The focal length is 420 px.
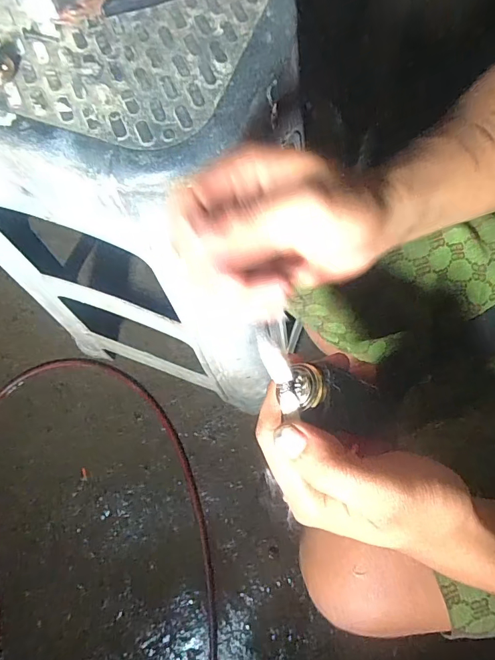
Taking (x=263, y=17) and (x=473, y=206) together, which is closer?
(x=473, y=206)

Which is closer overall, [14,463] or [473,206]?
[473,206]

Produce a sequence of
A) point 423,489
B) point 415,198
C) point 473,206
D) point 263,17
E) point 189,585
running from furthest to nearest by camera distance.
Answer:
point 189,585 > point 263,17 > point 473,206 > point 415,198 > point 423,489

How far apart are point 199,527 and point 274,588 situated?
172 mm

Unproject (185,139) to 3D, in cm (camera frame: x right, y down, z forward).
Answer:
(-4.0, -12.5, 29.2)

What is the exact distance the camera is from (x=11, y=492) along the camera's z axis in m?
0.786

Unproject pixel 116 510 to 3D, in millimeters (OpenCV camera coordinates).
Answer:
(-242, 340, 768)

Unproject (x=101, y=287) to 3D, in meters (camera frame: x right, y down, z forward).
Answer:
(-0.181, -0.050, 0.537)

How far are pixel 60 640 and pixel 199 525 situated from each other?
0.302 m

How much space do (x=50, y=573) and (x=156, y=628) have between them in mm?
214

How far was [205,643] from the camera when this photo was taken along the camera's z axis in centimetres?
68.7

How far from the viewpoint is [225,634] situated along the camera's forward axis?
27.22 inches

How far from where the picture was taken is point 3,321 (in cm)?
90.4

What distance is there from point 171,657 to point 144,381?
1.612 ft

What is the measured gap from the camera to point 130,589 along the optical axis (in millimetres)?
723

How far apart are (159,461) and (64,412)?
0.212 m

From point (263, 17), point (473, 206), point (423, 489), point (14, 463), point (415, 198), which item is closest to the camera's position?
point (423, 489)

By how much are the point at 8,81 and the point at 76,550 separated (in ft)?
2.415

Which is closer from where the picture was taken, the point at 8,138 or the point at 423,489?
the point at 423,489

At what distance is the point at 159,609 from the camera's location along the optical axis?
2.328 feet

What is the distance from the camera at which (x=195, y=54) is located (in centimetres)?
31.7

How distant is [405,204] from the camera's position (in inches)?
9.36

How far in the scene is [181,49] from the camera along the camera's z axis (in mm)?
319
